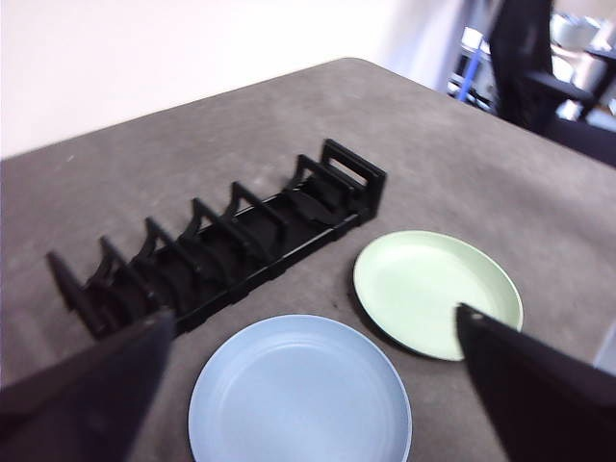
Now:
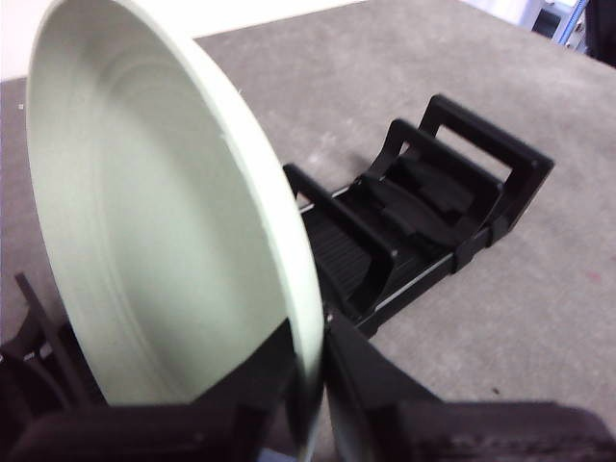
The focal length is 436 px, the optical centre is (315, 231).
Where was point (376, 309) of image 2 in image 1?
[284, 257]
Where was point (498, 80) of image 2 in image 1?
[389, 123]
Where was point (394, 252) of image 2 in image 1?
[286, 221]
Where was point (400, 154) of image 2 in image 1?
[308, 175]
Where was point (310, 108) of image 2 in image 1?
[257, 149]
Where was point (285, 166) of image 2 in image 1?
[233, 183]
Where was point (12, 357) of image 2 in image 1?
[96, 279]
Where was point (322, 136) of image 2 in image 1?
[264, 166]
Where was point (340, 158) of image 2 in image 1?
[274, 179]
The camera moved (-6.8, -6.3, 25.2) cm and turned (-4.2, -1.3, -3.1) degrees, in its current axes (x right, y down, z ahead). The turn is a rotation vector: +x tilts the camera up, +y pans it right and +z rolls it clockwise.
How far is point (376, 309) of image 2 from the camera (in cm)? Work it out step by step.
In image 1: (284, 257)
Lens distortion: small
With the camera's turn undone = (284, 257) rotated by (4.2, 1.3, 3.1) degrees = (293, 224)
Parallax in y = 224 - 309 = -85 px
Pixels from centre = 224 - 231 = -7 px
Depth = (focal length · move down - pixels from centre · move ahead) / parallax = (436 · (-6.3) - (-7) · 25.2) / (-85) = (-2746.8 - (-176.4)) / (-85) = -2570.4 / (-85) = 30.2 cm
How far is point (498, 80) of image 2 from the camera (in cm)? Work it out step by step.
In image 1: (389, 123)
Lens distortion: small
With the camera's turn undone = (389, 123) rotated by (4.2, 1.3, 3.1) degrees = (408, 92)
Parallax in x = 408 - 498 = -90 px
Pixels from centre = 408 - 315 = 93 px
Depth = (focal length · move right - pixels from centre · move ahead) / parallax = (436 · (-6.8) - 93 · 25.2) / (-90) = (-2964.8 - 2343.6) / (-90) = -5308.4 / (-90) = 59.0 cm
